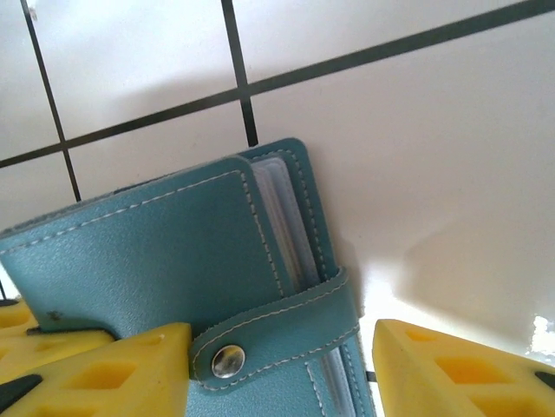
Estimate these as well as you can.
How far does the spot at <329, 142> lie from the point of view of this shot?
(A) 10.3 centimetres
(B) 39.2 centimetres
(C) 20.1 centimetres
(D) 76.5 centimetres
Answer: A
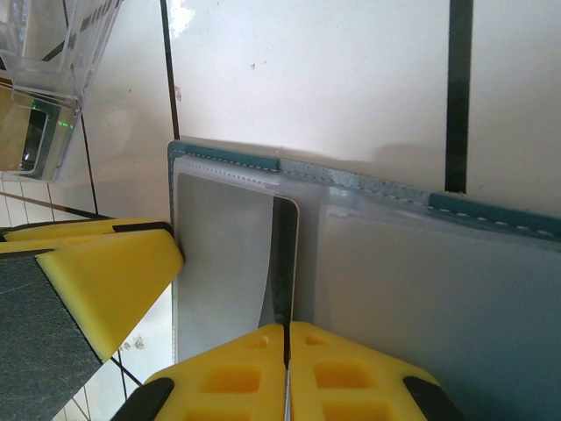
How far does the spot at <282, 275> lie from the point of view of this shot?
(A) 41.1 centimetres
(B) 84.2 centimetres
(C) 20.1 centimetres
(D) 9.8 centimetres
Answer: D
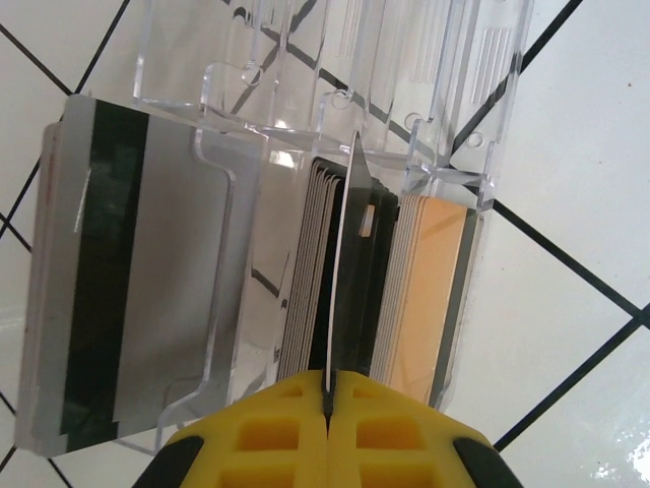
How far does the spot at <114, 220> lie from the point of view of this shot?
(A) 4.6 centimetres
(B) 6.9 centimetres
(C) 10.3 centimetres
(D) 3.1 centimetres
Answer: C
